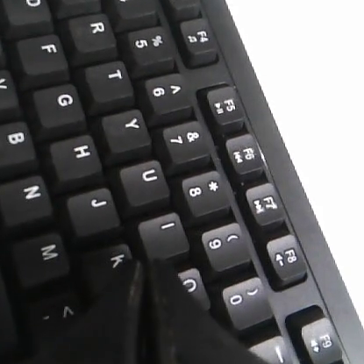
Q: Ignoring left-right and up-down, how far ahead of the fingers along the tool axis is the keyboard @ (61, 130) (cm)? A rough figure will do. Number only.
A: 4
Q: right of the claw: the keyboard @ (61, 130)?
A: no
